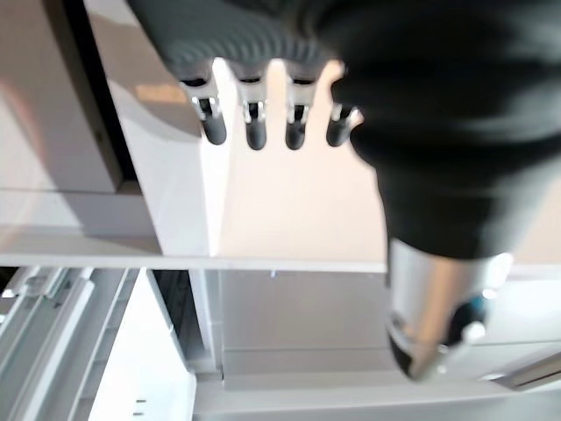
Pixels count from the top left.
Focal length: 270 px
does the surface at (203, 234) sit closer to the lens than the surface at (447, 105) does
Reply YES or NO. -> NO
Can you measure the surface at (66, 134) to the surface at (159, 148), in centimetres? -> 7.0
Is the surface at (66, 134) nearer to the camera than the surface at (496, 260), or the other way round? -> surface at (496, 260)
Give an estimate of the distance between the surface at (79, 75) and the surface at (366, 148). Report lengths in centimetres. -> 17.0
